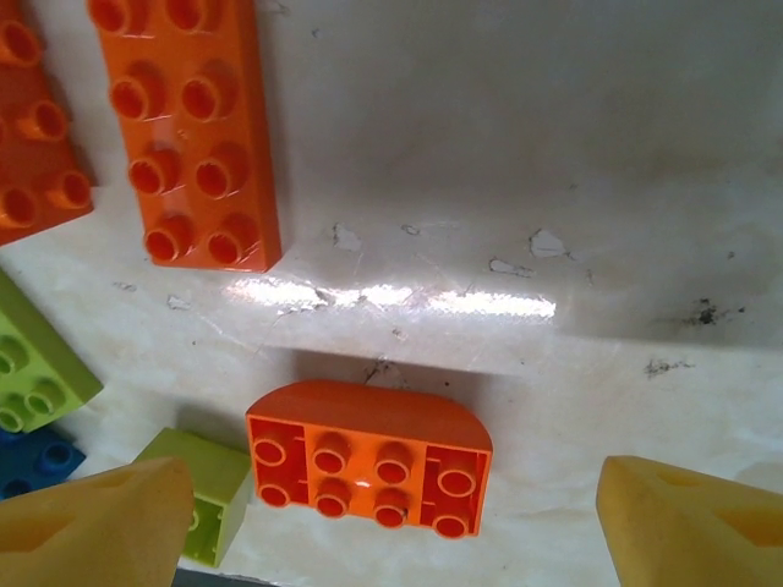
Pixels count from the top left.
**Could you check if the rounded orange brick located at (x=367, y=459) is to the left or right of the lime brick located at (x=202, y=495) in this image?
Options: left | right**
right

**Does the long orange brick located at (x=190, y=129) need to move down or up in the image so that it reaches the rounded orange brick located at (x=367, y=459)?
Options: up | down**
down

**Reply with right or left: which side of the long orange brick located at (x=190, y=129) is the rounded orange brick located at (x=367, y=459) on in the image?
Options: left | right**
right

**Image-space vertical direction of the lime brick located at (x=202, y=495) relative to the long orange brick located at (x=190, y=129): up or down?
Options: down | up**
down

